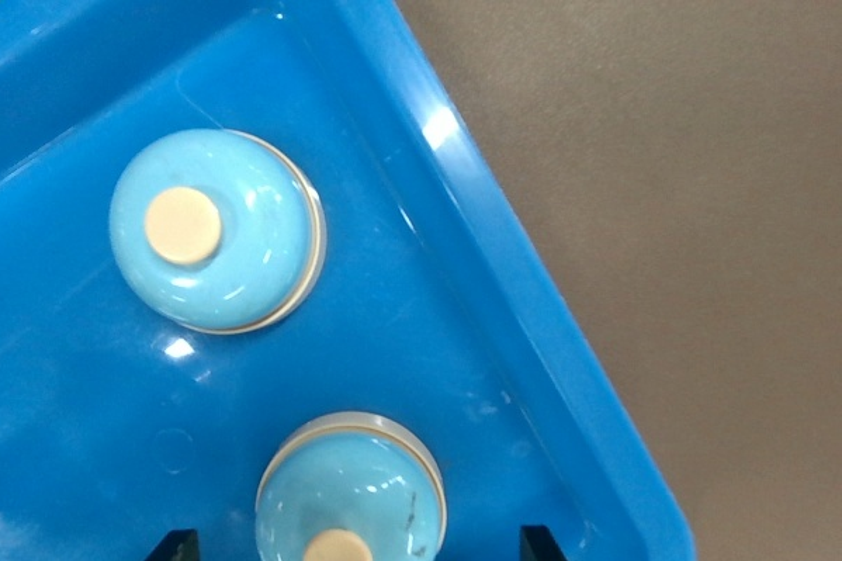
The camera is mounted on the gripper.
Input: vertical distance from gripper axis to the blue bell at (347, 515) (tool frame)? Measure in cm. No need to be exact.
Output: up 1
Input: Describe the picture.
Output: Two glossy pale-blue domes with cream knobs and pale rims sit in a blue tray on a brown surface, with dark gripper tips at the bottom edge.
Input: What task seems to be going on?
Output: A gripper seems to be reaching toward one of the pale-blue domed objects, perhaps to press it or pick it up.
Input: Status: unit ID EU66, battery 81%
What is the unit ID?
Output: EU66
